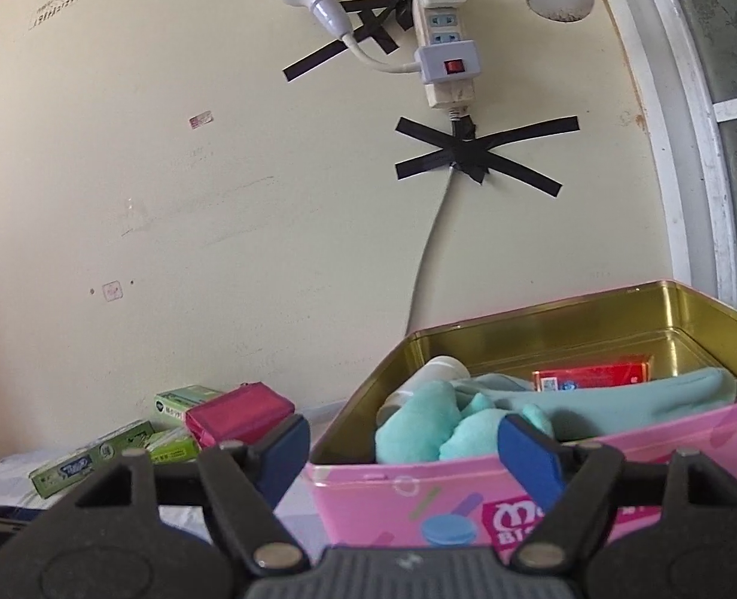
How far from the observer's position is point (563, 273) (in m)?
0.510

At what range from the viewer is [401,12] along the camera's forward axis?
17.48 inches

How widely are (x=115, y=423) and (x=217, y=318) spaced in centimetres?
26.1

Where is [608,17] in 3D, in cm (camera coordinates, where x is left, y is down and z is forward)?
(-30.9, -38.8, 44.5)

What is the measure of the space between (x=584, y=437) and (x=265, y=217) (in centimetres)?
42.4

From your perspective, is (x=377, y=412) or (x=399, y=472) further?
(x=377, y=412)

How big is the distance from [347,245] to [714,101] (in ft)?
1.603

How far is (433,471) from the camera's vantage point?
0.199 m

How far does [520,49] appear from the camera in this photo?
0.467 meters

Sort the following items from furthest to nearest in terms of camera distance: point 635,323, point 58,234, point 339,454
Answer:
1. point 58,234
2. point 635,323
3. point 339,454

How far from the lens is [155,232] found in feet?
1.748

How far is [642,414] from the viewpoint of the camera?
22.1 cm

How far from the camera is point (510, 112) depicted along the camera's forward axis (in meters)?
0.482

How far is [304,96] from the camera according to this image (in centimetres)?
49.4

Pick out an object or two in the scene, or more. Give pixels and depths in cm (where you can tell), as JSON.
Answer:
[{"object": "toothpaste box", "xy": [94, 459]}, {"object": "teal plush", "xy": [423, 429], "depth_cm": 25.3}, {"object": "pink biscuit tin", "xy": [698, 441]}, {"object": "magenta pouch", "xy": [237, 417], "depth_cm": 42.2}, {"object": "taped power strip", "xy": [447, 46], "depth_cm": 41.1}, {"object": "red box", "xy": [596, 375], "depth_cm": 27.6}]

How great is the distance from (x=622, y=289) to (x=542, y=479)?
40.2cm

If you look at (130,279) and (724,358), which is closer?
(724,358)

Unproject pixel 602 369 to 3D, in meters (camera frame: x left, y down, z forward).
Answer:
(-0.162, 0.048, 0.277)
